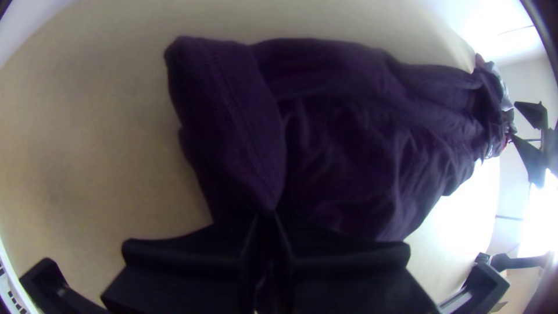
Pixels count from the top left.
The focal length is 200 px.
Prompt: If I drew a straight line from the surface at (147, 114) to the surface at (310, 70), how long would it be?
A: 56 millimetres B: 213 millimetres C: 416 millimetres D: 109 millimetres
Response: D: 109 millimetres

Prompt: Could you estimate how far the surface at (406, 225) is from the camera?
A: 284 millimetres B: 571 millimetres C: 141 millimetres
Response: C: 141 millimetres

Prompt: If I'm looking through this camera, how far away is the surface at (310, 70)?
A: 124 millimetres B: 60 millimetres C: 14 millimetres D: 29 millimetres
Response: A: 124 millimetres

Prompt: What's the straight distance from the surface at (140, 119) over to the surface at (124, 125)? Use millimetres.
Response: 12 millimetres

